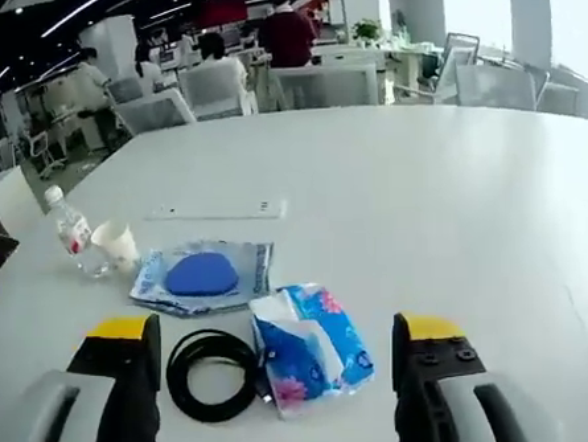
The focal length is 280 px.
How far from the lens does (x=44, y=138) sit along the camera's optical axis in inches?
105.82

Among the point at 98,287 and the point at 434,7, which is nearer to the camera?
the point at 98,287

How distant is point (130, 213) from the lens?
1.896 ft

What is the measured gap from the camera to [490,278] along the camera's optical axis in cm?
32.9

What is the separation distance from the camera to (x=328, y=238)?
0.446m

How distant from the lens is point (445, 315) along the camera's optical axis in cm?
30.7

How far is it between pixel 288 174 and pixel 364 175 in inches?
6.59

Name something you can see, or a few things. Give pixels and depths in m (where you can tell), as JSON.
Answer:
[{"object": "cable coil", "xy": [209, 371]}, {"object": "blue pouch", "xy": [204, 274], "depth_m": 0.396}, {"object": "bottle", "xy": [70, 228], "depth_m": 0.347}, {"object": "tissue pack", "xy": [309, 348], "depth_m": 0.254}]

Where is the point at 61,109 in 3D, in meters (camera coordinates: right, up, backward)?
(-3.200, 1.480, -2.632)

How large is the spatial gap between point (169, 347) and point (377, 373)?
0.842 ft

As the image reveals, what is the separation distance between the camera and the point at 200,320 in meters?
0.349

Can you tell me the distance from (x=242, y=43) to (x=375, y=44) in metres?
1.501

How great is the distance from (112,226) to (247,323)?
280 millimetres

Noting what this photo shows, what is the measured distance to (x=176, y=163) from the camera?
0.758 meters

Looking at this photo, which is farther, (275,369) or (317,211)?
(317,211)

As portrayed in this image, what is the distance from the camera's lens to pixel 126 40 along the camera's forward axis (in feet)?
8.378

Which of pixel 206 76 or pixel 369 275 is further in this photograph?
pixel 206 76

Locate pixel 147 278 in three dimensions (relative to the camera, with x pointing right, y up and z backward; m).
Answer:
(-0.229, -0.096, -0.394)
